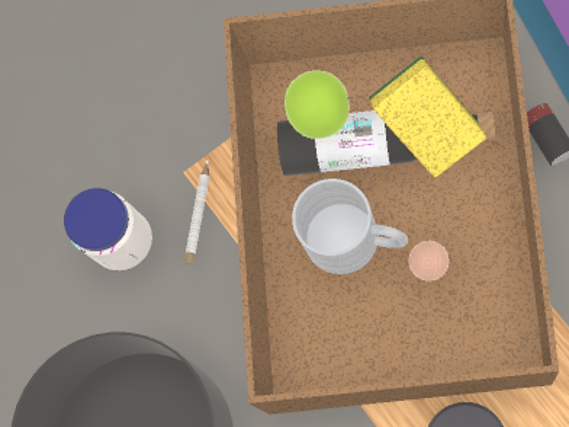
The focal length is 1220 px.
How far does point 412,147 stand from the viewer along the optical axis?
125.8 cm

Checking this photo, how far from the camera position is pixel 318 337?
1.307m

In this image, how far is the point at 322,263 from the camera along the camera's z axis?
1.281m

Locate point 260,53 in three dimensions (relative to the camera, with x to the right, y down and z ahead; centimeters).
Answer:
(-2.6, -17.7, 136.6)

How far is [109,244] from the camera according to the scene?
4.157 feet

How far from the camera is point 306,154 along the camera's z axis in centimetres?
130.3

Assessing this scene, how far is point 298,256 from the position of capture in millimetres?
1333

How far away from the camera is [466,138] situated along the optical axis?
1258 mm

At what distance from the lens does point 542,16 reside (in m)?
2.165

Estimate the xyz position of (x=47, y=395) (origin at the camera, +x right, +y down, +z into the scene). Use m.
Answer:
(-0.241, 0.186, 1.277)

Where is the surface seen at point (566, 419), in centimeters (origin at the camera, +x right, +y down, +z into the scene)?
(29.3, 21.4, 124.8)

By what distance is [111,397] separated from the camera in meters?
1.324
